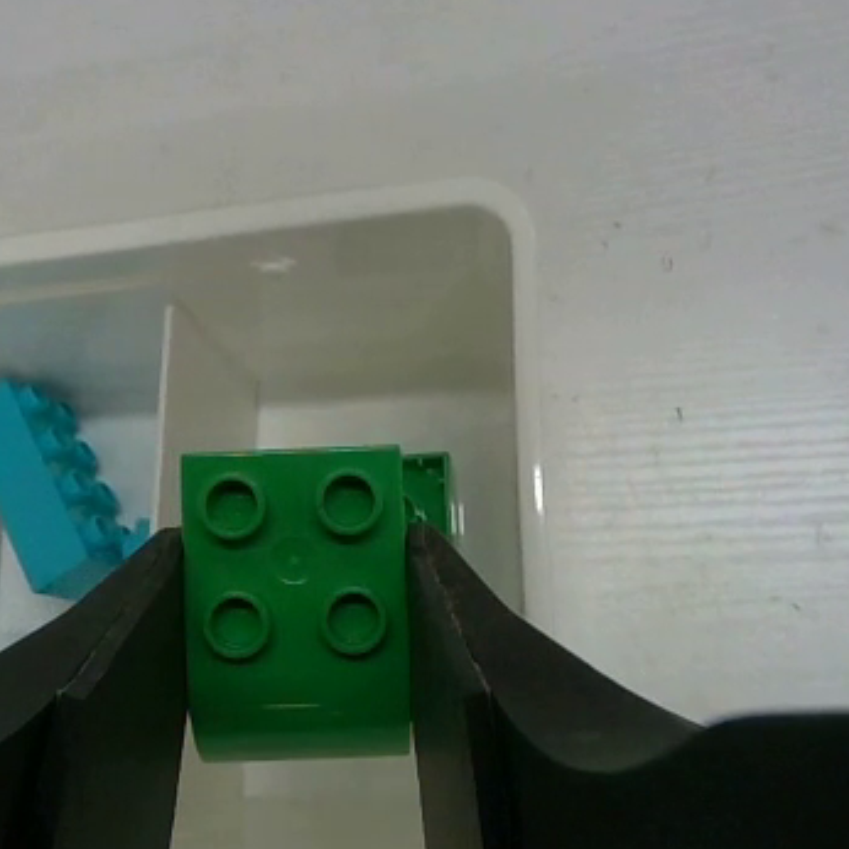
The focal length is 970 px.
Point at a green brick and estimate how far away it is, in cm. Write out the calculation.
Position in the image: (295, 575)
Opposite edges: (290, 452), (302, 756)
Size in the image = √((302 - 290)² + (756 - 452)²) = 304 px
Real size ≈ 4.2 cm
Distance from the camera = focal length · real size / size in the image = 970 · 4.2 / 304 = 13.4 cm
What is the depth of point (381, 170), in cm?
30.9
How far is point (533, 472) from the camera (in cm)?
17.8
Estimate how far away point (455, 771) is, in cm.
8.7
